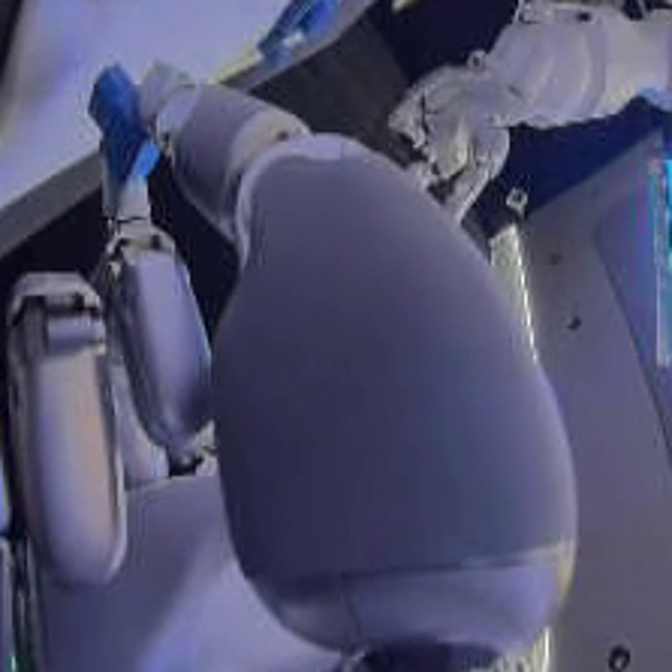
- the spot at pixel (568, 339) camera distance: 195 cm
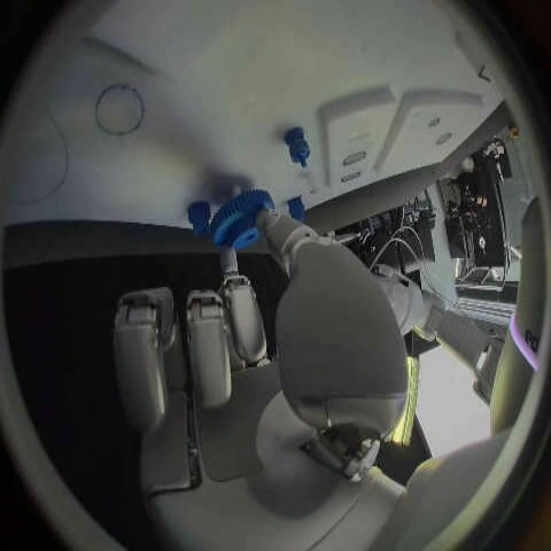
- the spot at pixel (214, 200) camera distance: 14 cm
